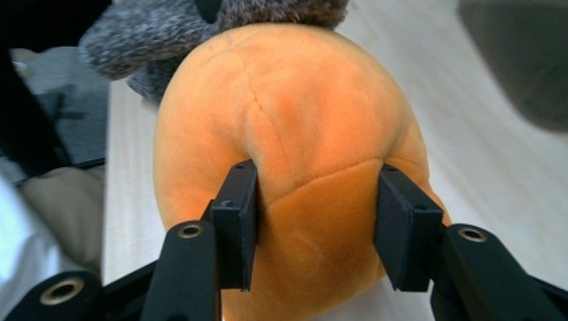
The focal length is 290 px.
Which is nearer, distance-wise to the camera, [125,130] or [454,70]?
[125,130]

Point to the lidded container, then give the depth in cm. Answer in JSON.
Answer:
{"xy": [515, 60], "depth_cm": 22.6}

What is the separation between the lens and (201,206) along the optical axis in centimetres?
9.6

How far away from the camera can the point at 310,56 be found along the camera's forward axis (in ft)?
0.298

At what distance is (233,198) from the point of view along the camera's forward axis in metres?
0.071

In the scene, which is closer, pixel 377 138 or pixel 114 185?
pixel 377 138

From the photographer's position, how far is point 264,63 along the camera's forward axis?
9.1cm

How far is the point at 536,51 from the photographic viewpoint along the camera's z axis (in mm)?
204

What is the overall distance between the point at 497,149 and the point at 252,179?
0.206 meters

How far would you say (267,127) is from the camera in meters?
0.082

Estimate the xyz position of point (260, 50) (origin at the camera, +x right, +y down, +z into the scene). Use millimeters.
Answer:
(-7, -35, 93)

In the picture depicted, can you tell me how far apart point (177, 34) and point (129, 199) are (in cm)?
10.9

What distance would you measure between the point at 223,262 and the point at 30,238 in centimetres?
23.6

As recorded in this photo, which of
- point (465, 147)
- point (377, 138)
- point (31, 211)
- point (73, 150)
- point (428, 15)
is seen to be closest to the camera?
point (377, 138)

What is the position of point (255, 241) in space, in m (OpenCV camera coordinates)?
(-0.008, 0.023, 0.083)

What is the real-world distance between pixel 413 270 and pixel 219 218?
0.161 feet

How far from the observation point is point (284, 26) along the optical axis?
0.392ft

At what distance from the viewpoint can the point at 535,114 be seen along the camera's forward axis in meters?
0.215
